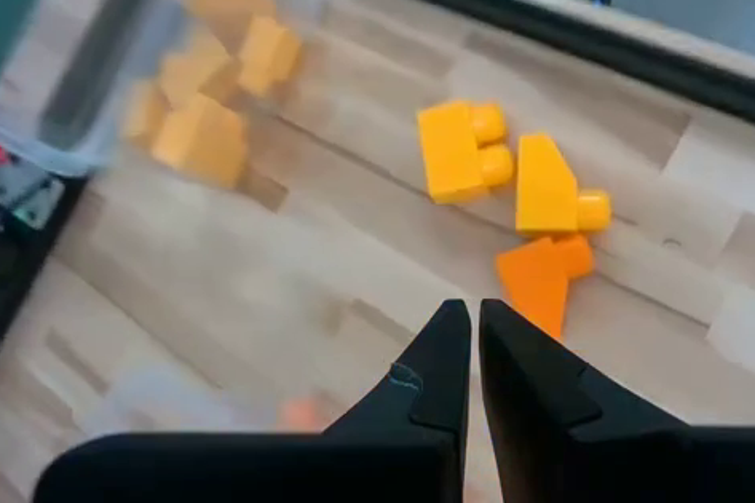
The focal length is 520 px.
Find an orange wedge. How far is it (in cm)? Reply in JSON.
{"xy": [540, 278], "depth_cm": 32.3}
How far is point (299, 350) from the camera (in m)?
0.398
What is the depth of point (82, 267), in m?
0.476
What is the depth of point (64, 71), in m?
0.521
